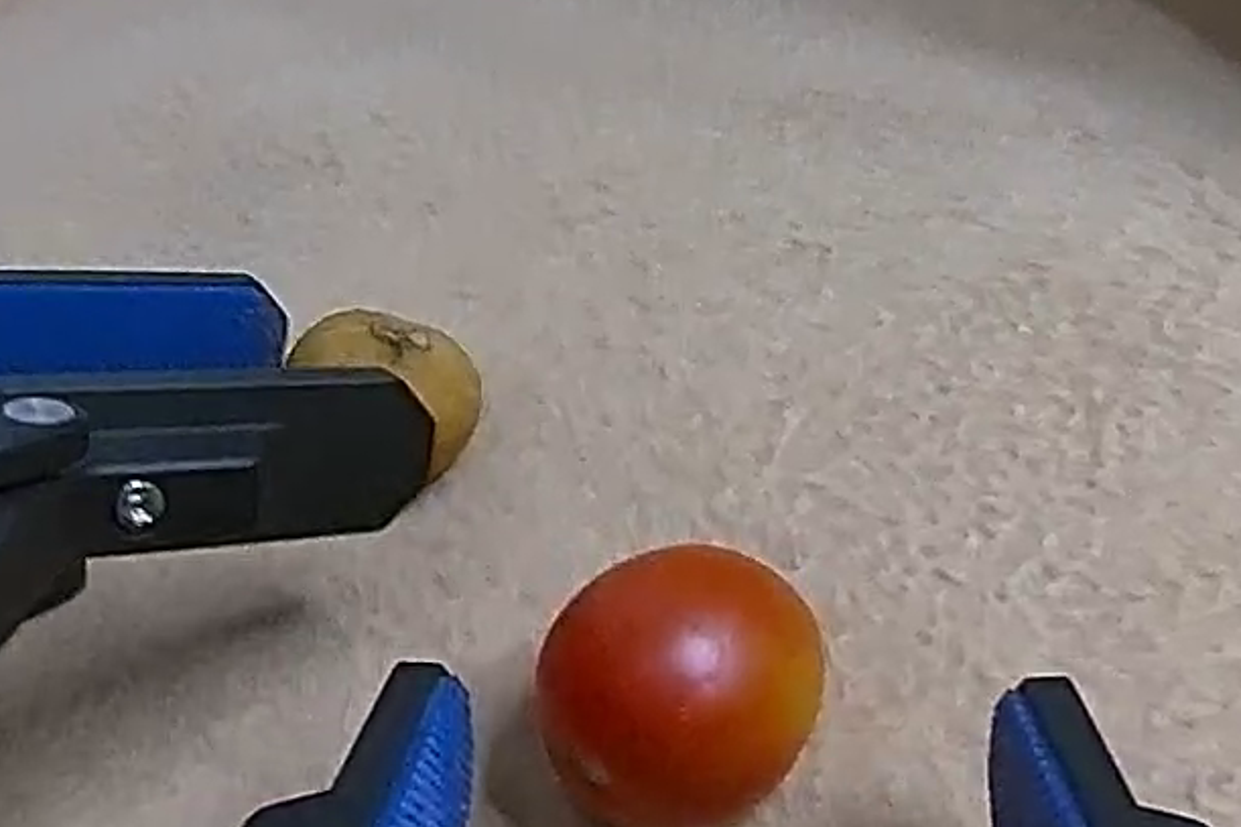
The span of the red cherry tomato at [681, 681] from edge to edge is 32 millimetres.
The distance from the camera to the red cherry tomato at [681, 681] is 125 millimetres.
